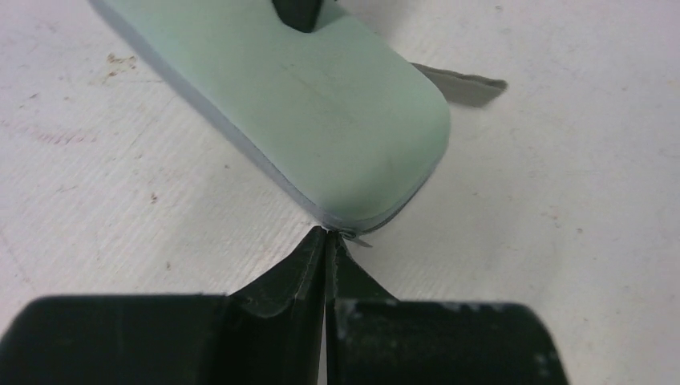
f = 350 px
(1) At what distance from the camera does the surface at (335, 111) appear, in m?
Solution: The range from the camera to the surface at (335, 111) is 0.120 m.
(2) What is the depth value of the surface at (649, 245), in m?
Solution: The camera is separated from the surface at (649, 245) by 0.166 m.
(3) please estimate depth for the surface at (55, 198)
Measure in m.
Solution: The camera's distance to the surface at (55, 198) comes out to 0.168 m.
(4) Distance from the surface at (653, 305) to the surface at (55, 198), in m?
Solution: The 3D distance between the surface at (55, 198) and the surface at (653, 305) comes to 0.292 m.
